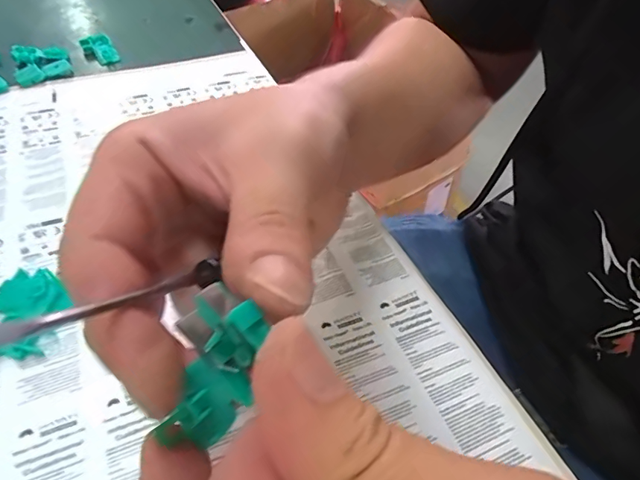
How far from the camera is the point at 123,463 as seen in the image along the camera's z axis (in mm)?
192

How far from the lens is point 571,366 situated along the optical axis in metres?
0.252

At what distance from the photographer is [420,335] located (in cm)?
23.6

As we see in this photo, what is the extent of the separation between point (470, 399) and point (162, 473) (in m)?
0.154

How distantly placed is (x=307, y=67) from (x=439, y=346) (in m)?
0.939

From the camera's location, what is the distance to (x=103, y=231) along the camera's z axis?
0.120 m

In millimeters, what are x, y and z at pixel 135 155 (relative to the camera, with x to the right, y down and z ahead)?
(-54, -25, 137)

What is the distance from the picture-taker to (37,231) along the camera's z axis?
0.914 ft

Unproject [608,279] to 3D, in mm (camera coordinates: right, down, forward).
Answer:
(137, 19, 212)

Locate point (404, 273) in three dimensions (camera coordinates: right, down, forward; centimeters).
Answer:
(5.0, 2.0, 26.4)

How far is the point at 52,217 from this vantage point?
0.936 feet

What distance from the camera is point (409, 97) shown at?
0.863 ft

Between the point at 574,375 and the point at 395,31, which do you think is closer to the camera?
the point at 574,375

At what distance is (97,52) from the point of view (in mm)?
427

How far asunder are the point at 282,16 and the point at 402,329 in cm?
92.5

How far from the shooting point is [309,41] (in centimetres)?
103.0

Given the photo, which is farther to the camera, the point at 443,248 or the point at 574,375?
the point at 443,248

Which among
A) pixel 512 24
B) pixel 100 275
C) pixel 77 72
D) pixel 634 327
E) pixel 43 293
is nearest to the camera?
pixel 100 275

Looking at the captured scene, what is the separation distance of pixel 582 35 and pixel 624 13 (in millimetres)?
30

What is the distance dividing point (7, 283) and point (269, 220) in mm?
204

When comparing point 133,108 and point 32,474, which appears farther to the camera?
point 133,108

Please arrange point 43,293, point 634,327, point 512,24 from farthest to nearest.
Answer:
point 512,24, point 43,293, point 634,327

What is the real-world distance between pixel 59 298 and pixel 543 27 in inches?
14.83
